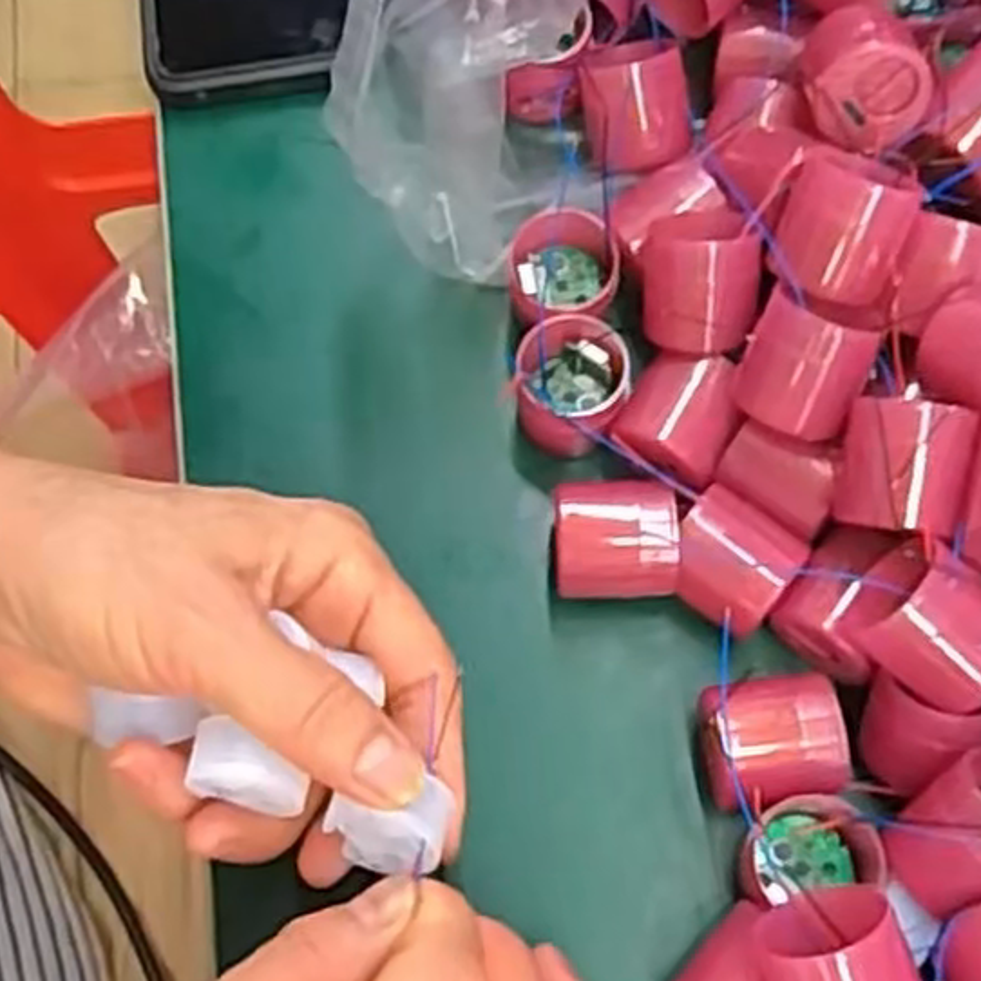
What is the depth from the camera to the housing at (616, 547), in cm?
32.5
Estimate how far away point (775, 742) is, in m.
0.295
